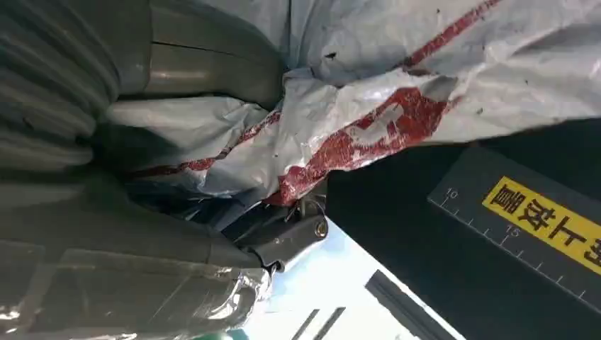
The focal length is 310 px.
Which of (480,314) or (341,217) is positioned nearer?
(480,314)

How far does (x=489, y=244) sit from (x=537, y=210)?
0.033m

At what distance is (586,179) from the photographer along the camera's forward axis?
166 mm

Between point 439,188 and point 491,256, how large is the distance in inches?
1.99

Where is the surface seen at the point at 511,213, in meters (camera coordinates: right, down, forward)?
(0.123, 0.024, 0.178)

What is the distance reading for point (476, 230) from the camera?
184 mm

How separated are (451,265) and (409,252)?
2.6 cm

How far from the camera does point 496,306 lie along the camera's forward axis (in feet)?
0.543

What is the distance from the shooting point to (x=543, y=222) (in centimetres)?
16.9

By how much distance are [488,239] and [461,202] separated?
0.088 ft

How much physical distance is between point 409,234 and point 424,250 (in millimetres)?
14

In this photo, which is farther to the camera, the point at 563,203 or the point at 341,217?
the point at 341,217

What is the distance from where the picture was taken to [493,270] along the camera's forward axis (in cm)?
17.2

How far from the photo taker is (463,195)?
19.6 cm

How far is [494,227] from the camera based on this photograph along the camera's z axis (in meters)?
0.180

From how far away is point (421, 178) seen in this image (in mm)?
214

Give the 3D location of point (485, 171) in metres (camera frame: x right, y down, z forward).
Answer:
(0.118, -0.001, 0.195)

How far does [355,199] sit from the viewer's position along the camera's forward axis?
0.768 ft

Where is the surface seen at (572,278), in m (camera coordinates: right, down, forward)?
(0.137, 0.054, 0.154)

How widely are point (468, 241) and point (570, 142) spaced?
8.2cm
